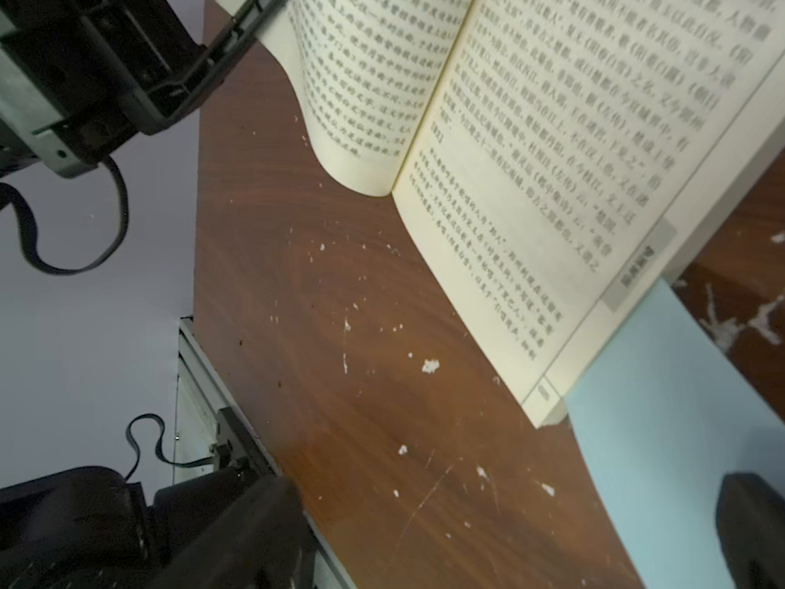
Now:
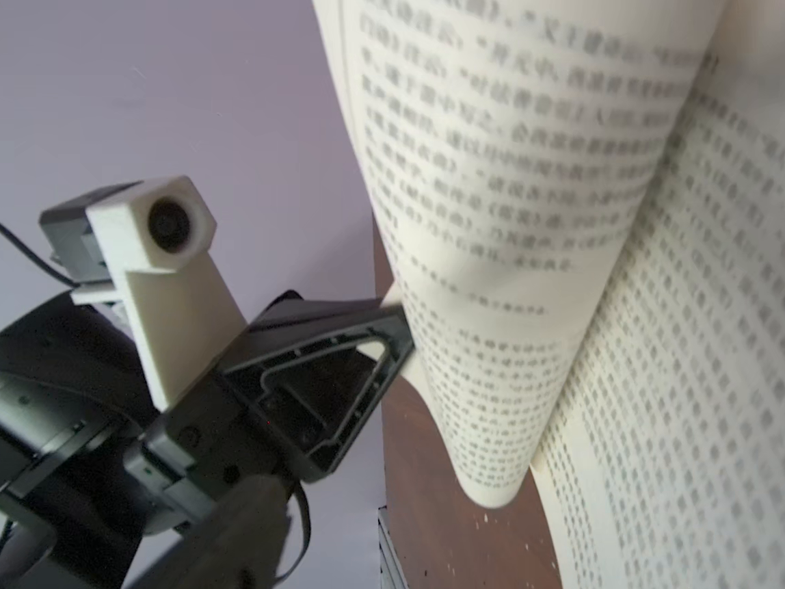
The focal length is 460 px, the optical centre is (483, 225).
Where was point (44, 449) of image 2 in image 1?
out of view
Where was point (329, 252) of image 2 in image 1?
hidden
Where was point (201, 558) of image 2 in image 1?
on the gripper
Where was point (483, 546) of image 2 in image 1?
[315, 274]
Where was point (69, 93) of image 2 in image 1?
out of view
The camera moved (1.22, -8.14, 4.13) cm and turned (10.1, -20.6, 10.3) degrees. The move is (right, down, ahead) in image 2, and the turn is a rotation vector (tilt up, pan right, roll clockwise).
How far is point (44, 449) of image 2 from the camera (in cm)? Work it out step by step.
Match in image 1: out of view, so can't triangulate
Estimated depth: about 22.3 cm
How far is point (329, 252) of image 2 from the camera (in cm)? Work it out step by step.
Match in image 1: hidden, so can't triangulate
Estimated depth: about 59.8 cm
